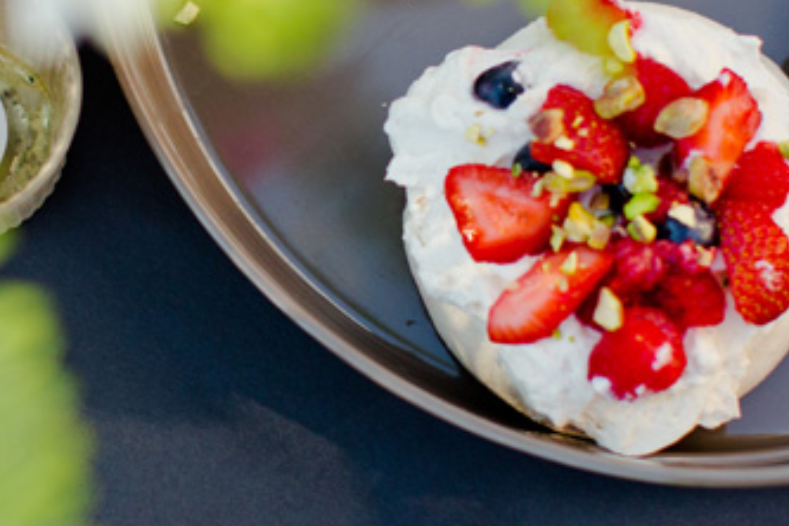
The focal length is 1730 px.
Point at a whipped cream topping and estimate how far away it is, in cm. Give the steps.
Position in the image: (565, 354)
Edge pixels: (422, 74), (764, 377)
Apparent size = √((764 - 422)² + (377 - 74)²) = 457 px
Real size ≈ 10.3 cm
Depth = focal length × real size / apparent size = 1730 × 10.3 / 457 = 39.0 cm
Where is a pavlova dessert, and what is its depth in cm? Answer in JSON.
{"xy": [614, 221], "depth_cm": 38.0}
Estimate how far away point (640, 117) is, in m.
0.38
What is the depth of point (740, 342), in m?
0.38
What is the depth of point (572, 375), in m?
0.39
